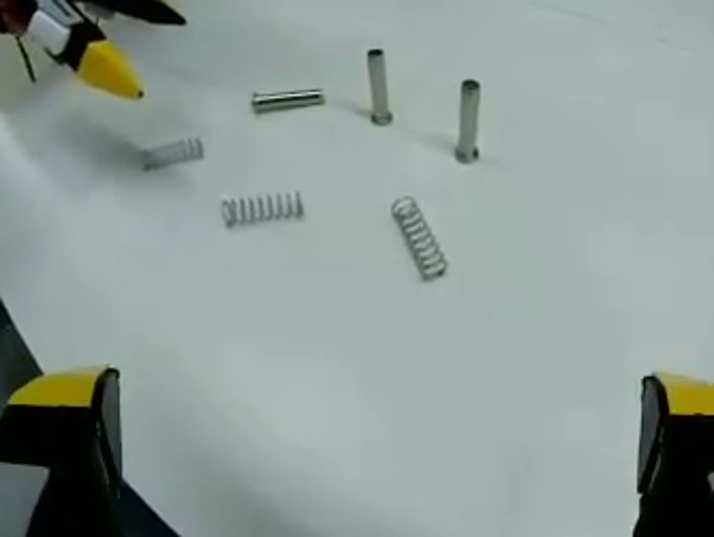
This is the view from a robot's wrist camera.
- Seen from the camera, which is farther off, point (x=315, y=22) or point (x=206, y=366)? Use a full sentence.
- Of point (x=315, y=22) and point (x=206, y=366), the one with the larger depth is point (x=315, y=22).
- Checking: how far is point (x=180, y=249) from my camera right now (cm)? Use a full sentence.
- From where the picture was taken, point (x=180, y=249) is about 27.8 cm away.
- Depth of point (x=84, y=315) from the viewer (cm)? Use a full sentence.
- Point (x=84, y=315) is at a depth of 25.6 cm.
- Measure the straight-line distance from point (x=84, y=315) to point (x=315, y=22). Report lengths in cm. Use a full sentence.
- The vector from point (x=84, y=315) to point (x=315, y=22) has a length of 37.7 cm.
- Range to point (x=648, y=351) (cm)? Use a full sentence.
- The camera's distance to point (x=648, y=351) comes out to 20.1 cm.
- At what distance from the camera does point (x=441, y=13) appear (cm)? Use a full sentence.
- Measured from the camera, point (x=441, y=13) is 42.1 cm away.
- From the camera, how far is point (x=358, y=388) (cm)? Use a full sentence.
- The camera sees point (x=358, y=388) at a depth of 21.7 cm.
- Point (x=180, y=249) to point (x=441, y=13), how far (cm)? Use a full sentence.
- The estimated distance from point (x=441, y=13) to point (x=180, y=249) is 35.9 cm.
